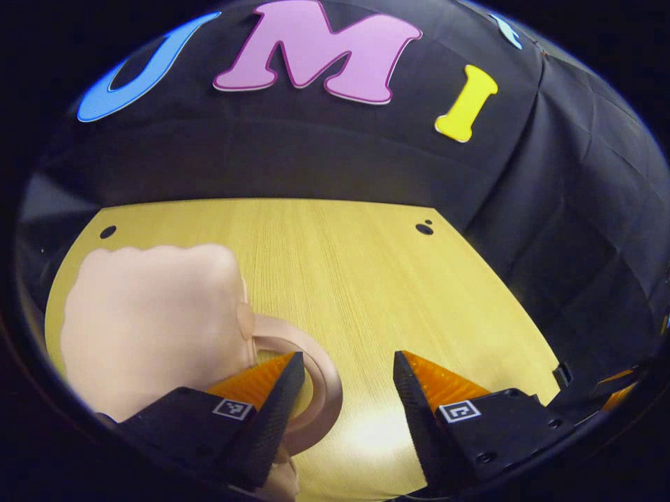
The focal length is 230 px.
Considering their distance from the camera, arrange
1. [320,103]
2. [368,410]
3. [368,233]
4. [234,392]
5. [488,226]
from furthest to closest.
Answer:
[488,226] → [368,233] → [320,103] → [368,410] → [234,392]

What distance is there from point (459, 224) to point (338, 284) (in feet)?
1.938

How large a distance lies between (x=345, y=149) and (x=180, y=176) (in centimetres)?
38.6

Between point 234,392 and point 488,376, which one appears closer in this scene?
point 234,392

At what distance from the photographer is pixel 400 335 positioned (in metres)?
0.312

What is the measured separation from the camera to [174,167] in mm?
370

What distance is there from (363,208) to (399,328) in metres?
0.374

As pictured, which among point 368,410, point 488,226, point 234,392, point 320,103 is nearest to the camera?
point 234,392

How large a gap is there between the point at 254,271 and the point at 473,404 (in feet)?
1.158

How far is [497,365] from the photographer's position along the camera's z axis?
27.8cm

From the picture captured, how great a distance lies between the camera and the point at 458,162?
50.8cm

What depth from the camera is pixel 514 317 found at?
0.382m

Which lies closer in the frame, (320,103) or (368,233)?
(320,103)

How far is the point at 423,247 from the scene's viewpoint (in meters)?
0.509

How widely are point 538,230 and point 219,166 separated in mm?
945

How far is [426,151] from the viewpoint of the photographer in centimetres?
47.6

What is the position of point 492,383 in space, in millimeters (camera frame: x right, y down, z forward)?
(268, 263, 247)

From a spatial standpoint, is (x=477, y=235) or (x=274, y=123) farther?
(x=477, y=235)

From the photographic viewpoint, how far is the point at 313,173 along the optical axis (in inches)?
19.33

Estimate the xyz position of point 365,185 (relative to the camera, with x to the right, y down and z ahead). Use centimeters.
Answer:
(7.7, -19.3, 55.3)

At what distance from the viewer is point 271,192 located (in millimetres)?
510

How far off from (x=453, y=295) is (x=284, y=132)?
512 millimetres

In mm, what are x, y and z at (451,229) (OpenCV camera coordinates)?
(356, -76, 614)
